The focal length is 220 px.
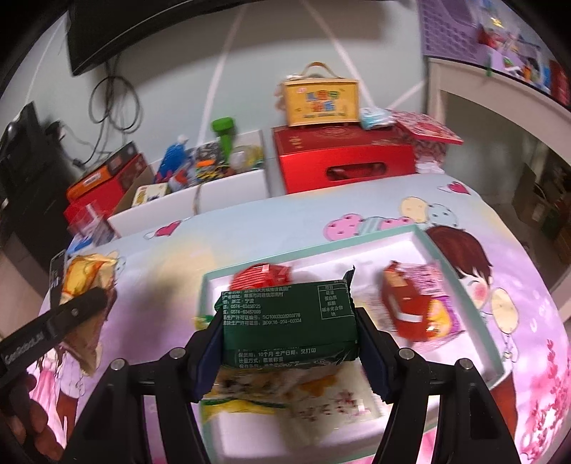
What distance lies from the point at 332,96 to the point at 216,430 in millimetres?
682

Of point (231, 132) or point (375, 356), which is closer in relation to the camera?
point (375, 356)

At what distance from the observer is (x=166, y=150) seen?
1.951 feet

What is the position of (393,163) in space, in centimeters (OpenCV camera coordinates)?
(24.3, -20.5, 43.9)

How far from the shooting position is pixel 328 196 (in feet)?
1.24

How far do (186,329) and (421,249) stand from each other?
31.8cm

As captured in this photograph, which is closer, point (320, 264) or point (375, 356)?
point (375, 356)

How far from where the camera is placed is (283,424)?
0.485ft

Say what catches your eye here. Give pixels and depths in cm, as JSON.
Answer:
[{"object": "white tray", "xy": [458, 288], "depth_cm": 19.2}, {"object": "green snack packet", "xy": [286, 321], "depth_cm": 10.0}]

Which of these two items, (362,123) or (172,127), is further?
(172,127)

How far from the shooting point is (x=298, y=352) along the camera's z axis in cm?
9.2

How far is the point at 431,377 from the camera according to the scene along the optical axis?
60mm

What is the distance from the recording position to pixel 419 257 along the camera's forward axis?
256 mm

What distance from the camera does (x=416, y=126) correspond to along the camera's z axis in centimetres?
43.9

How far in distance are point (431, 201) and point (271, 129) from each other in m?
0.51

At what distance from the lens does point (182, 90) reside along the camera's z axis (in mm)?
465

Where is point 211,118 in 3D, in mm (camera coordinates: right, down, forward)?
(-238, -409, 553)

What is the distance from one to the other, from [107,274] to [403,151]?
56.8 cm
